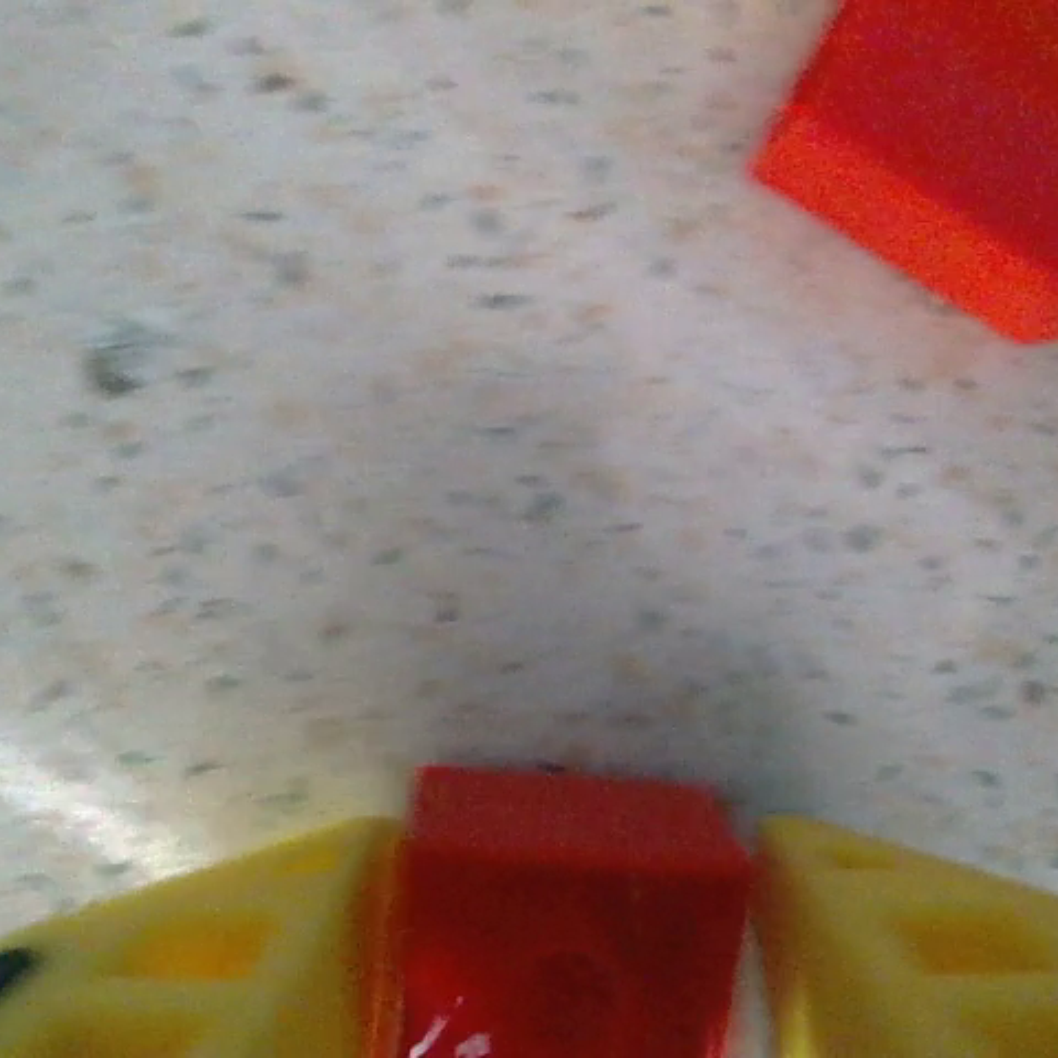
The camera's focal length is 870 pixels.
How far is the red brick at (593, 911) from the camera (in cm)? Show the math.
True span ~ 3.1 cm
Edge pixels: (400, 911), (748, 911)
Span in pixels = 748 - 400 = 348 px
Depth = focal length * true span / span in pixels = 870 * 3.1 / 348 = 7.8 cm
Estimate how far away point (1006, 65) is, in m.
0.080
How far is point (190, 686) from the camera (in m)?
0.093
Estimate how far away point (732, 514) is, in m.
0.097
